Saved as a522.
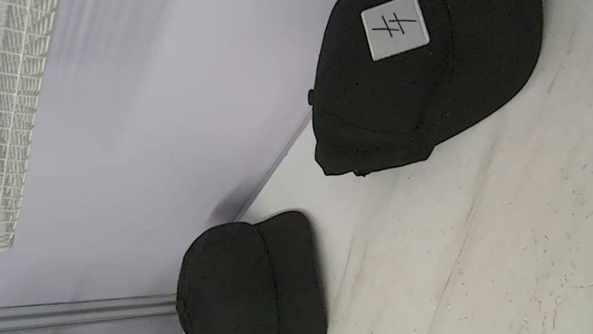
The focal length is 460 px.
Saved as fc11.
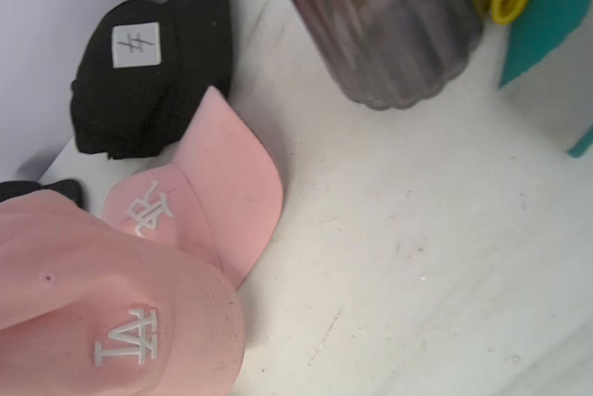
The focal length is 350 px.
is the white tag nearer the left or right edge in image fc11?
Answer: left
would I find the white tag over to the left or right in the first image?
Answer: right
